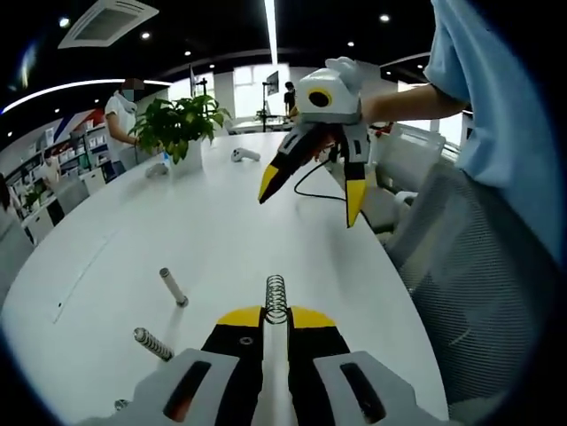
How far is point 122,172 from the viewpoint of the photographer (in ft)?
3.160

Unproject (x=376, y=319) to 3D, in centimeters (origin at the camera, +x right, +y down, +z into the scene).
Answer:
(11.0, 11.2, 16.9)

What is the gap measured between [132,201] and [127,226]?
0.629 feet

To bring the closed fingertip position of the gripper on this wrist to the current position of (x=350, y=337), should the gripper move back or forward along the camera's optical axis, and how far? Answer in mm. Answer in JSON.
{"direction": "forward", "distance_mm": 41}

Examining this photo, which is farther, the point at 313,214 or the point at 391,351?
the point at 313,214

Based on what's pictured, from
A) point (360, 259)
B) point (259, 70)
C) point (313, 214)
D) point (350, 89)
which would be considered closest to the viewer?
point (350, 89)

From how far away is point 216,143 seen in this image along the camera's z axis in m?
1.308

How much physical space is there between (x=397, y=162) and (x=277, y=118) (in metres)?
2.655

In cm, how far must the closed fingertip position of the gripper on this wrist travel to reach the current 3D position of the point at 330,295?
11.3

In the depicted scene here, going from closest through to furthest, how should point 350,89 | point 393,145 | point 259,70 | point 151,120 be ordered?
point 350,89 < point 151,120 < point 393,145 < point 259,70

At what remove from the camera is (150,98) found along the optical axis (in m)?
3.937

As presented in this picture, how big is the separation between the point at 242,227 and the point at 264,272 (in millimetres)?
115

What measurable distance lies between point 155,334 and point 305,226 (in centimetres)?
28.7

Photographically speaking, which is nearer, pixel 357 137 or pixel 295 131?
pixel 357 137

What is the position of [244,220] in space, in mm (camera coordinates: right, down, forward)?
(-67, 0, 355)

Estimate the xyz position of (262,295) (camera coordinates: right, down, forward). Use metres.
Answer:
(-0.020, 0.089, 0.212)

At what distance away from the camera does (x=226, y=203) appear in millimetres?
416

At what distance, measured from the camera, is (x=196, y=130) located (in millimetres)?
581

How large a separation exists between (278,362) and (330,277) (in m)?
0.128

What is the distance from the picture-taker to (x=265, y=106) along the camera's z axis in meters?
2.458

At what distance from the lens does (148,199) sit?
0.478m

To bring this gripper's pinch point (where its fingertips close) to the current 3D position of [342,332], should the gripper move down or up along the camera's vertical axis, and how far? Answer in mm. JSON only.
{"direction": "down", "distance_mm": 59}

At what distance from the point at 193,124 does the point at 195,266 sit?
54.4 centimetres

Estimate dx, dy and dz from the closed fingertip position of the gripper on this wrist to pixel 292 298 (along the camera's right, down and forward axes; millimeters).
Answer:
(12, 33, 90)

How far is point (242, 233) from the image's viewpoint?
0.319 metres

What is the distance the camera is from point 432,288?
7.26 inches
